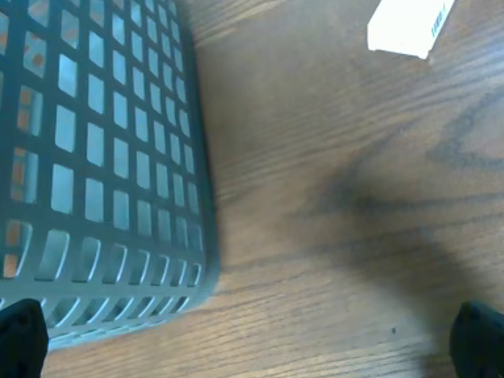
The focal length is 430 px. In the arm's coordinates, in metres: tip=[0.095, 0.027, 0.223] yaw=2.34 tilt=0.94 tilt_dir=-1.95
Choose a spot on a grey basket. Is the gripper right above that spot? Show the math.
Grey basket: pixel (24, 191)
Going straight down, the gripper lands at: (414, 332)
Offset right in the image ≈ -0.132 m
Offset up in the image ≈ 0.059 m
Image right, in the arm's axes = (cos(yaw), sin(yaw)) = (cos(2.34), sin(2.34)) = (-0.696, 0.718)
Image up, in the arm's axes = (-sin(yaw), cos(yaw)) = (-0.718, -0.696)
Move = offset right × image right + offset up × image up = -0.132 × (-0.696, 0.718) + 0.059 × (-0.718, -0.696) = (0.050, -0.136) m
Target = tip + move = (0.095, 0.027) + (0.050, -0.136) = (0.145, -0.109) m
Length of the move = √(0.050² + (-0.136)²) = 0.145 m
Lined up (within 0.02 m)? 0.145 ≥ 0.02, so no
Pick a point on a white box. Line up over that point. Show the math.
White box: pixel (409, 15)
Going straight down, the gripper lands at: (414, 332)
Offset right in the image ≈ 0.032 m
Offset up in the image ≈ 0.238 m
Image right, in the arm's axes = (cos(yaw), sin(yaw)) = (cos(2.34), sin(2.34)) = (-0.696, 0.718)
Image up, in the arm's axes = (-sin(yaw), cos(yaw)) = (-0.718, -0.696)
Move = offset right × image right + offset up × image up = 0.032 × (-0.696, 0.718) + 0.238 × (-0.718, -0.696) = (-0.193, -0.143) m
Target = tip + move = (0.095, 0.027) + (-0.193, -0.143) = (-0.098, -0.116) m
Length of the move = √((-0.193)² + (-0.143)²) = 0.240 m
Already lined up (within 0.02 m)? 0.240 ≥ 0.02, so no
